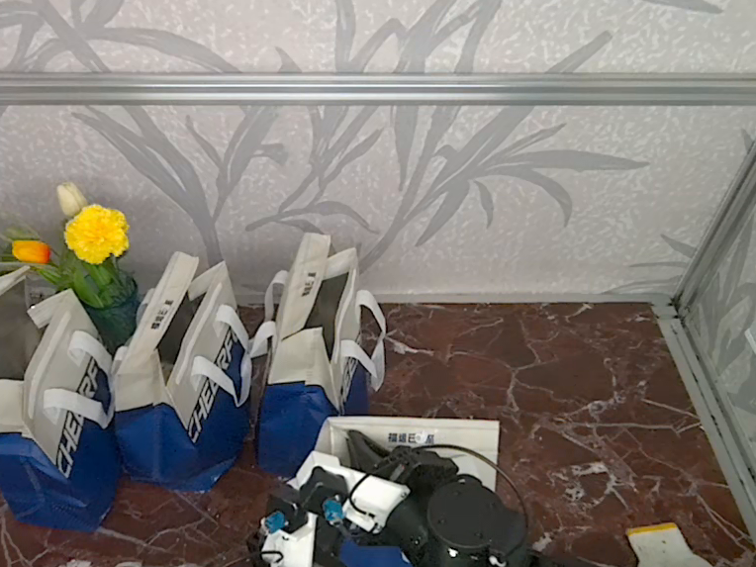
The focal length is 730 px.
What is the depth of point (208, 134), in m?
1.04
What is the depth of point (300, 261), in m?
0.91
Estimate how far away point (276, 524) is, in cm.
61.9
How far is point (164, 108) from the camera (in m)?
1.01
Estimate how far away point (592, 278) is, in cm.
125.7
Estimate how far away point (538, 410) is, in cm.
109.8
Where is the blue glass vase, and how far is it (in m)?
(112, 296), 0.996 m
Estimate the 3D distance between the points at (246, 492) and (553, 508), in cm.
41.7
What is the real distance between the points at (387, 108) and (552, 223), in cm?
34.9
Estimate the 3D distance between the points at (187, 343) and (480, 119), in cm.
53.4
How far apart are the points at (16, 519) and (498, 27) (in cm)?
89.2
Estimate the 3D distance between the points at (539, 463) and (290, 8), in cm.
69.2
